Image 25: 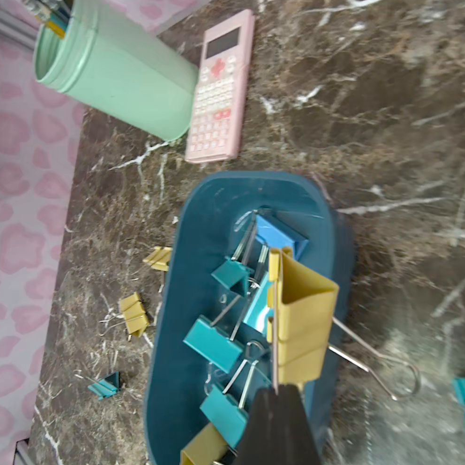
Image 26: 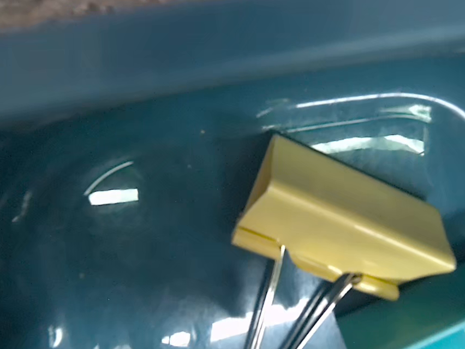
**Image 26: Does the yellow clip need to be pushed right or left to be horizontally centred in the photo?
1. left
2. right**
1

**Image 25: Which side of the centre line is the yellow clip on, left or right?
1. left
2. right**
1

